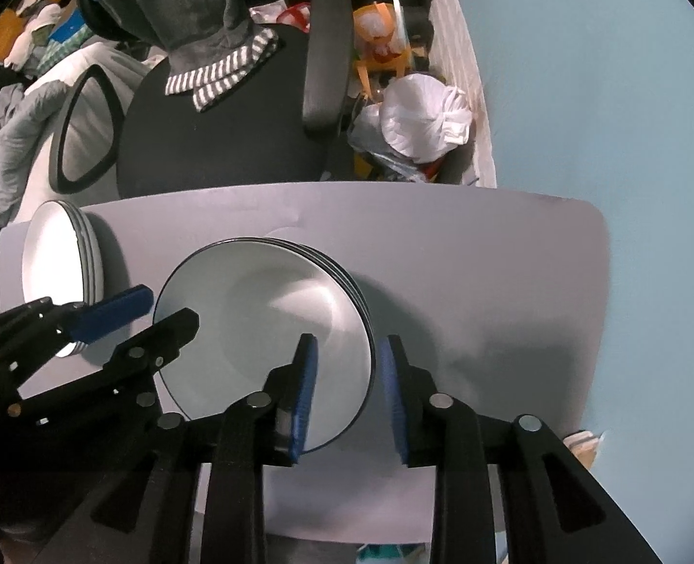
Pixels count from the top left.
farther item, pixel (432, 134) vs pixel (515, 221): pixel (432, 134)
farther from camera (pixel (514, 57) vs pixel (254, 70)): pixel (254, 70)
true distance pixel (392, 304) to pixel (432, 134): 432 millimetres
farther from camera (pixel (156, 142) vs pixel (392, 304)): pixel (156, 142)
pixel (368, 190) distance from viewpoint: 211 millimetres
